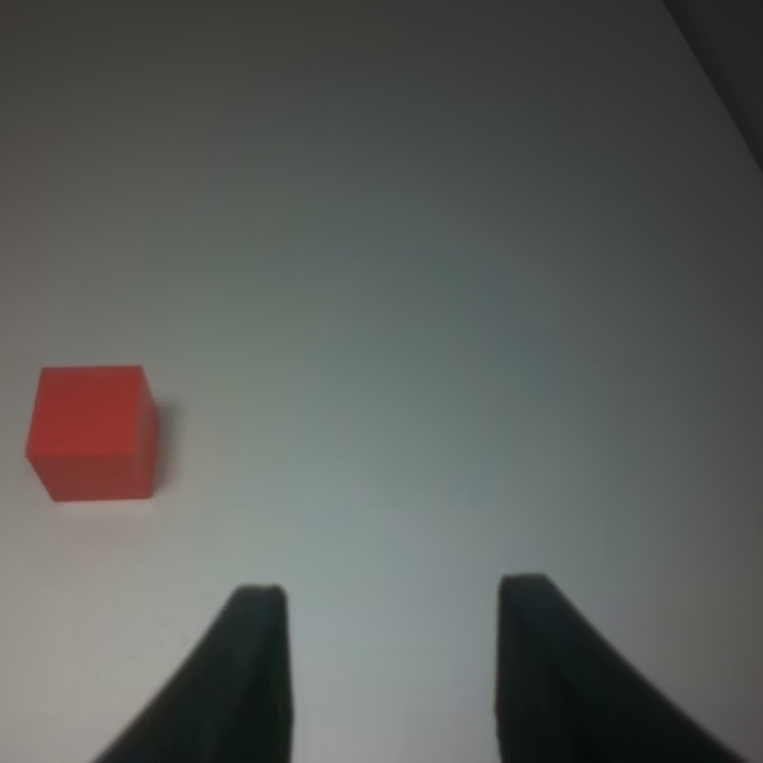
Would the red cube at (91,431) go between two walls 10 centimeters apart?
Yes.

